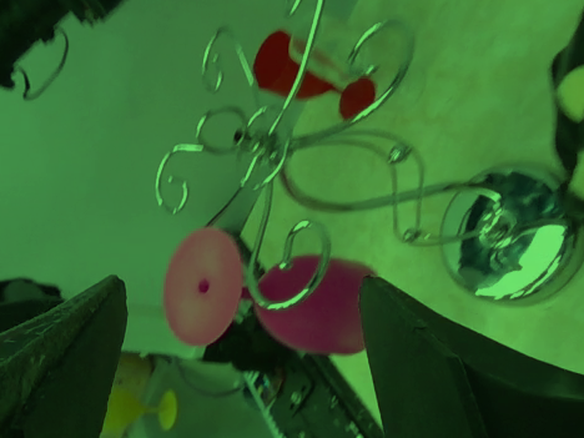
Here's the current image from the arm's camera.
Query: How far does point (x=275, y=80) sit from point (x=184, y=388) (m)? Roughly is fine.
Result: 0.63
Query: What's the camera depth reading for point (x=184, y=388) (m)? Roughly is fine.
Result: 0.95
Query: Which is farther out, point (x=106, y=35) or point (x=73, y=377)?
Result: point (x=106, y=35)
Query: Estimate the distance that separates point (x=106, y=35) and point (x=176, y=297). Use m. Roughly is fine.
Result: 0.54
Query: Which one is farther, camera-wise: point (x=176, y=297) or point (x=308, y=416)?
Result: point (x=308, y=416)
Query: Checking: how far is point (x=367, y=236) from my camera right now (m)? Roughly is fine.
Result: 0.67
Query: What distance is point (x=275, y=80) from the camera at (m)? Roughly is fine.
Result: 0.63
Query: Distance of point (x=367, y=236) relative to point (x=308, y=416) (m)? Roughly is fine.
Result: 0.26
